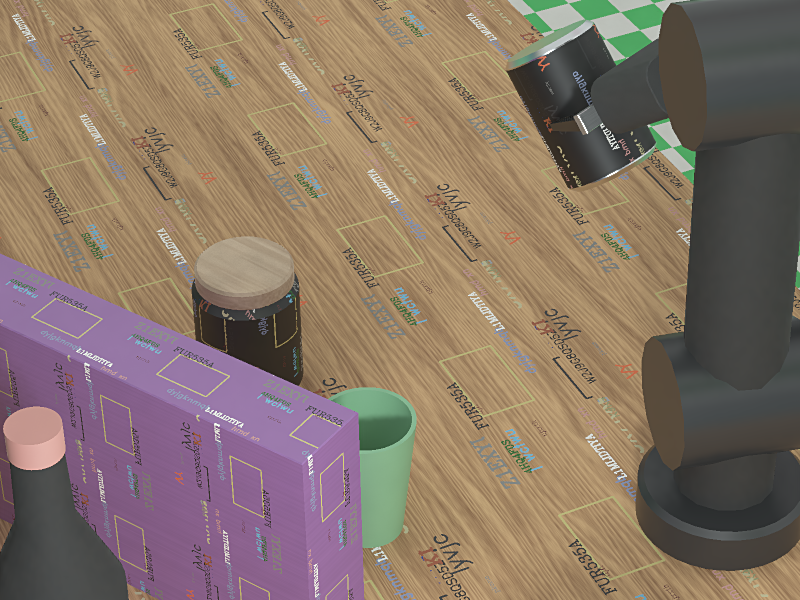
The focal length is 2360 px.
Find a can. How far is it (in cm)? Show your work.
Location: (565, 92)
Edges: (545, 37), (617, 175)
Apparent size = sqrt((617 - 545)^2 + (175 - 37)^2) = 156 px
Real size: about 11.5 cm
Distance from the camera = focal length * real size / apparent size = 2360 * 11.5 / 156 = 174.0 cm
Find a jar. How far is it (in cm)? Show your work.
Location: (250, 305)
Edges: (194, 314), (299, 309)
Apparent size = sqrt((299 - 194)^2 + (314 - 309)^2) = 105 px
Real size: about 7.3 cm
Distance from the camera = focal length * real size / apparent size = 2360 * 7.3 / 105 = 164.1 cm
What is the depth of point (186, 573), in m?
1.488
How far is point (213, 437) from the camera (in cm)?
139.4
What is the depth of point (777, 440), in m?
1.491
